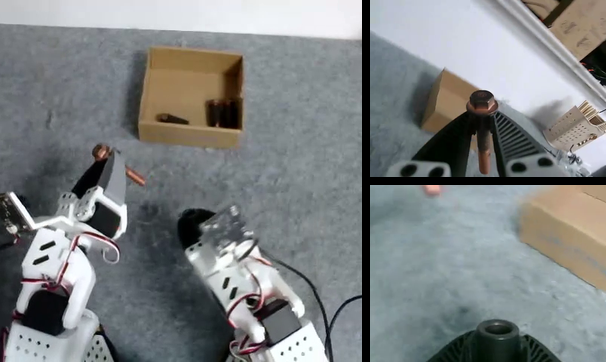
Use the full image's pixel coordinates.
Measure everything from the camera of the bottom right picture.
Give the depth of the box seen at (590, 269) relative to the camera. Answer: 243mm
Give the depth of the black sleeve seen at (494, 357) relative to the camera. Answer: 110mm
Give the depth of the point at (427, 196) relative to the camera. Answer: 335mm
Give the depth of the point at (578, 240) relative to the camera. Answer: 235mm
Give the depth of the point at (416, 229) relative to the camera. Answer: 294mm
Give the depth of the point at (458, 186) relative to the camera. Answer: 357mm
